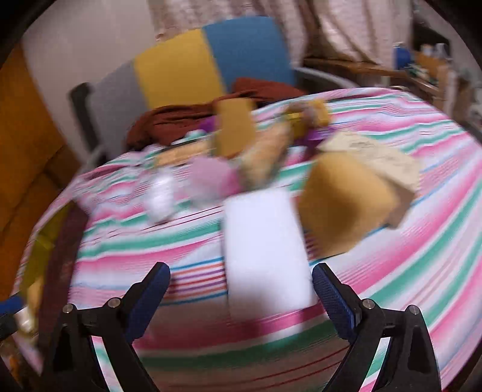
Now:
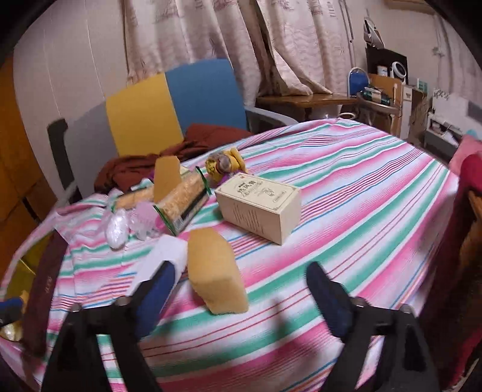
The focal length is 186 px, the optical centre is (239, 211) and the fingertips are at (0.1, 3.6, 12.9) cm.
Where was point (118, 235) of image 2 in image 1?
[162, 203]
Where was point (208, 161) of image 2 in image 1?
[288, 112]
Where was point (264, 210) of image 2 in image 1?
[398, 184]
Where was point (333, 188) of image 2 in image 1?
[426, 166]
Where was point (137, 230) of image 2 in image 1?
[191, 197]
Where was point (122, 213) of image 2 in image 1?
[167, 172]
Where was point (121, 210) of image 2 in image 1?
[165, 168]
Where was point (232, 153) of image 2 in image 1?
[317, 106]
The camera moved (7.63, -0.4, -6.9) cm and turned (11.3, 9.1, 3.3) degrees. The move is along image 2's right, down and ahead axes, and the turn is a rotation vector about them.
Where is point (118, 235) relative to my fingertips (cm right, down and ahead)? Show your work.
In image 1: (162, 203)
Lens distortion: too large to triangulate
Depth by eye ≈ 24.0 cm
Right of the camera ≈ -18.6 cm
Down from the camera ≈ 3.7 cm
Offset = (right, down, depth) − fingertips = (-18.6, 3.7, 24.0) − (0.1, 3.6, 12.9) = (-18.7, 0.1, 11.1) cm
Between the fingers? no
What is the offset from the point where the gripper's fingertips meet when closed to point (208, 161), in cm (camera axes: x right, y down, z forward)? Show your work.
In image 1: (288, 112)
Lens distortion: too large to triangulate
Depth by eye ≈ 33.1 cm
Right of the camera ≈ -5.8 cm
Down from the camera ≈ -9.2 cm
Offset = (right, down, depth) − fingertips = (-5.8, -9.2, 33.1) − (0.1, 3.6, 12.9) = (-5.9, -12.8, 20.2) cm
Between the fingers? no
